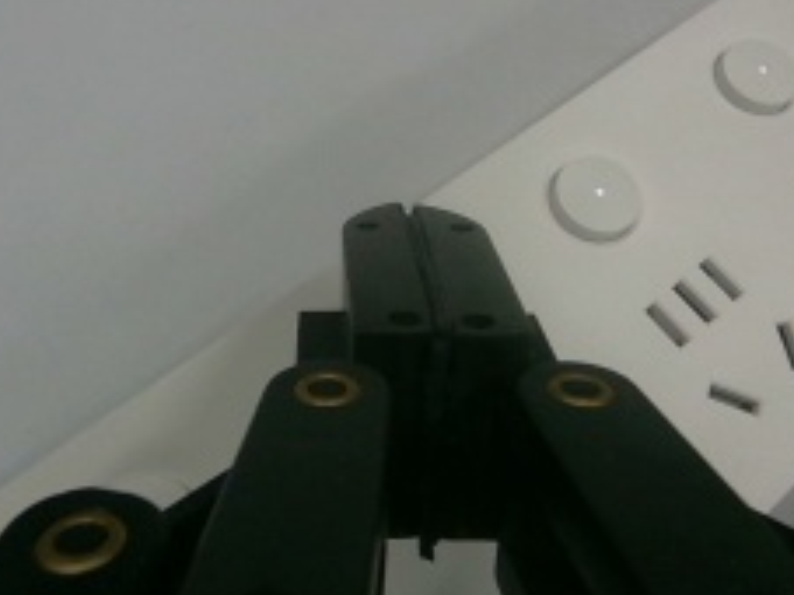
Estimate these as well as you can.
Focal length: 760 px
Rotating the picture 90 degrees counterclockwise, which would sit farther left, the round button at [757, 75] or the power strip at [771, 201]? The round button
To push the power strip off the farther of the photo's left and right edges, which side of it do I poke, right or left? Right
